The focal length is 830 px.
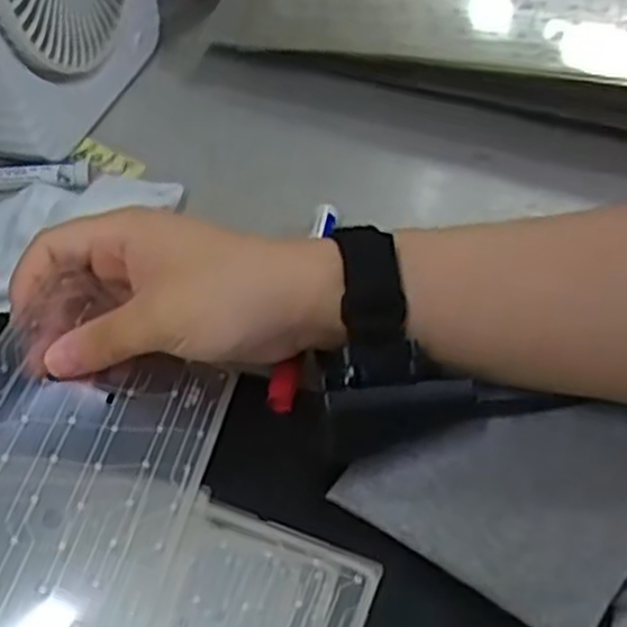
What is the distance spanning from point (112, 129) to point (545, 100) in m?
0.29

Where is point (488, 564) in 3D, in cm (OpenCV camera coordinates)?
(6.6, 9.7, 33.5)

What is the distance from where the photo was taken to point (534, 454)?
37.6 cm

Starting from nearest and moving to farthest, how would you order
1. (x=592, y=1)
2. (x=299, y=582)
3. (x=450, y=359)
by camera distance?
1. (x=299, y=582)
2. (x=450, y=359)
3. (x=592, y=1)

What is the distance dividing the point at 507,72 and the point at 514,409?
25.2 centimetres

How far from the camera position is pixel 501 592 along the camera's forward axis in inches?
12.91

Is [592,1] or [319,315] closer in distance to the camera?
[319,315]

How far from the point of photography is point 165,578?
1.104ft

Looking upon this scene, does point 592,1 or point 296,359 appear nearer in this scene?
point 296,359

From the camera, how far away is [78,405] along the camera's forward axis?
36.2cm

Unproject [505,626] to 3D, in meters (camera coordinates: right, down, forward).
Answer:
(0.070, 0.116, 0.322)

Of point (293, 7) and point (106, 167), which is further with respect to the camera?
point (293, 7)

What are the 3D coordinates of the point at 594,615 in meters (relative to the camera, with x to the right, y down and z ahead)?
(0.101, 0.110, 0.319)

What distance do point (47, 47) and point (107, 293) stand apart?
210mm

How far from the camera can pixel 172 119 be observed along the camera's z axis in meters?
0.57

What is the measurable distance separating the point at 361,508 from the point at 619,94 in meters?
0.31

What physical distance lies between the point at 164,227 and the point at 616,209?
7.81 inches

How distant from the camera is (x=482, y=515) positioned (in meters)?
0.35

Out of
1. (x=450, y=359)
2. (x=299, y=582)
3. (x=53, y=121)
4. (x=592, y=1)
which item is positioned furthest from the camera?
(x=592, y=1)

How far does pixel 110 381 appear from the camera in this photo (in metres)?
0.37

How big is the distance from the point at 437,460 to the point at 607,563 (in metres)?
0.07

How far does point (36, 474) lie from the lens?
0.34 m

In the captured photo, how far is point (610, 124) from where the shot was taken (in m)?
0.53
